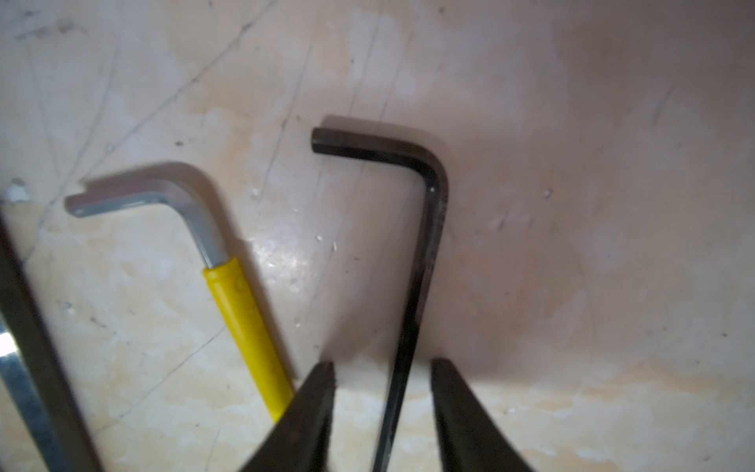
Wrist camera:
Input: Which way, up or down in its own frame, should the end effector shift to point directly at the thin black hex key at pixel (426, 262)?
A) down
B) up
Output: B
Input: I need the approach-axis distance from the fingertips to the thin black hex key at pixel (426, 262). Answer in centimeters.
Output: 0.6 centimeters
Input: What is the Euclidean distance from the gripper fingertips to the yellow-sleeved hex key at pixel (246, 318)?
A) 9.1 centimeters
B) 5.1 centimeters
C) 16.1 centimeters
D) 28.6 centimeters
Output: B
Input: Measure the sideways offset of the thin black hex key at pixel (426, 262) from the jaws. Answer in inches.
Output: right: 0.6 inches
